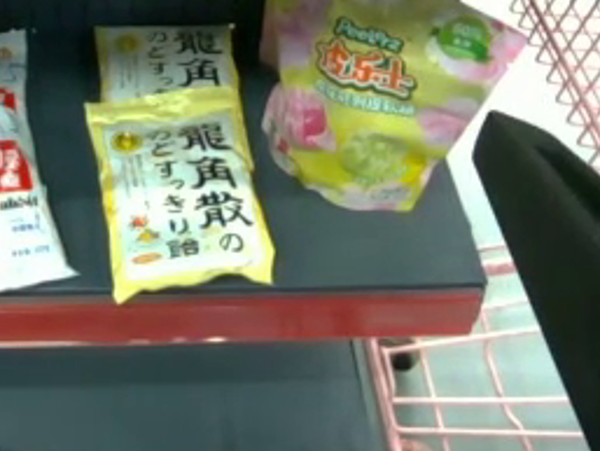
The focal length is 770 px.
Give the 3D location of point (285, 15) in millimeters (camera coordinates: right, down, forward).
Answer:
(-11, -161, 587)

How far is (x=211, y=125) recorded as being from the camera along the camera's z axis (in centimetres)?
65.5

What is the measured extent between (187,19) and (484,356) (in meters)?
0.68

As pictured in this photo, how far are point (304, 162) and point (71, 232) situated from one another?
201mm

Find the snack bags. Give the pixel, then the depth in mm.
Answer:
(178, 190), 610 mm

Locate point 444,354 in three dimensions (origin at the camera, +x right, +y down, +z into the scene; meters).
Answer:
(0.192, 0.175, 1.144)

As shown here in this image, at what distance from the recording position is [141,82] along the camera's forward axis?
66.8 cm

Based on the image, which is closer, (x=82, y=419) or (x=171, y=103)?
(x=171, y=103)

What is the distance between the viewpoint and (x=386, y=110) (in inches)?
23.12

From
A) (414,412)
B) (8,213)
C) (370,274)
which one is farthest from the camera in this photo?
(414,412)

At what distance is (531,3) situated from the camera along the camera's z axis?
2.107ft

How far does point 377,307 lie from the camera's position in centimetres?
63.7

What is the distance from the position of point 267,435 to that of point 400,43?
0.54 metres

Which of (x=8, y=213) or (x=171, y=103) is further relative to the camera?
(x=171, y=103)

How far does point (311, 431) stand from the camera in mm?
938

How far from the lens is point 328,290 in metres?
0.62

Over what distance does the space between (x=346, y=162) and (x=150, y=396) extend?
17.55 inches

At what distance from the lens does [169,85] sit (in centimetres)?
67.2
